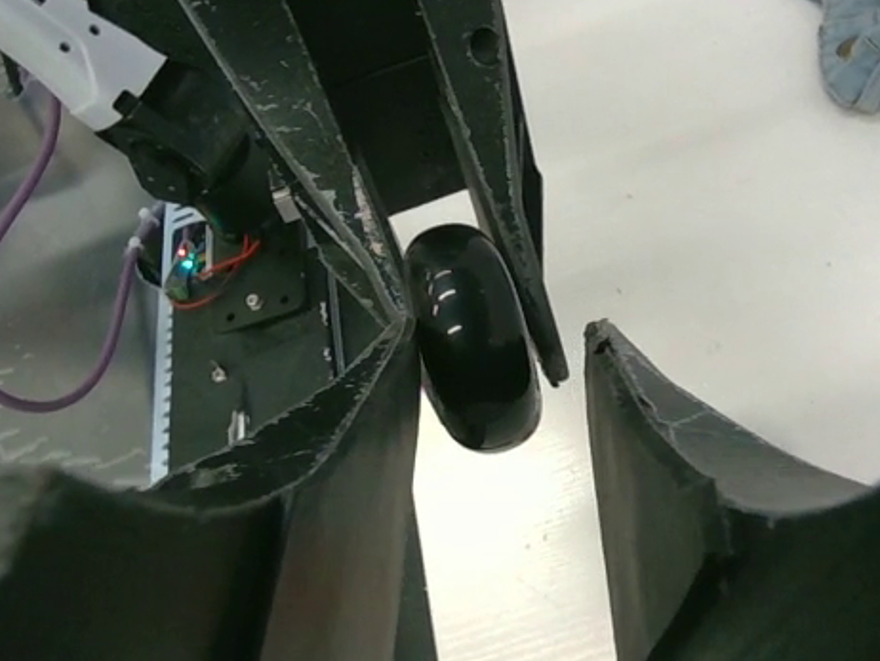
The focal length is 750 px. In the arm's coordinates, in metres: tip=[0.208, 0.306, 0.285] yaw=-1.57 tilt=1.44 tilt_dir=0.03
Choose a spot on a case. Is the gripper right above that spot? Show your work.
Case: at (473, 345)
Going straight down, the gripper lands at: (505, 336)
Error right in the picture ≈ -0.006 m
Error up in the picture ≈ -0.003 m
Picture right, in the arm's axes = (cos(yaw), sin(yaw)) = (cos(-1.57), sin(-1.57)) = (0.001, -1.000)
Picture up, in the arm's axes = (-sin(yaw), cos(yaw)) = (1.000, 0.001)
Move = error right * picture right + error up * picture up = -0.006 * (0.001, -1.000) + (-0.003) * (1.000, 0.001) = (-0.003, 0.006) m
New position = tip + move = (0.208, 0.306) + (-0.003, 0.006) = (0.205, 0.312) m
Length of the move = sqrt((-0.003)^2 + 0.006^2) = 0.007 m
Lined up (within 0.02 m)? 0.007 < 0.02, so yes
